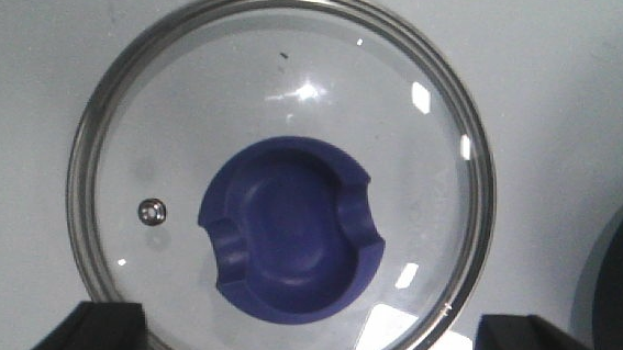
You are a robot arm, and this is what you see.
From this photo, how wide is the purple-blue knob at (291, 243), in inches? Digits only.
2.1
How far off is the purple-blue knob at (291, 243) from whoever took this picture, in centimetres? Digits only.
18.1
